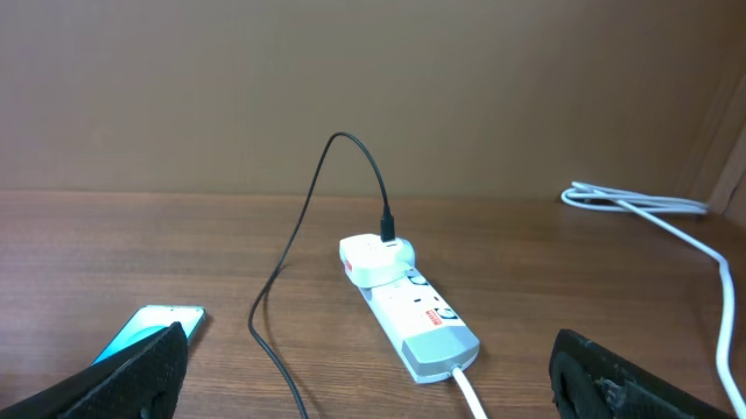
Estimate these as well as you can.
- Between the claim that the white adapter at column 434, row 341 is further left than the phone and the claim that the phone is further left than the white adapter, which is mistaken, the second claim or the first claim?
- The first claim
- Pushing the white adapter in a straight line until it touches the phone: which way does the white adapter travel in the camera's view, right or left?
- Left
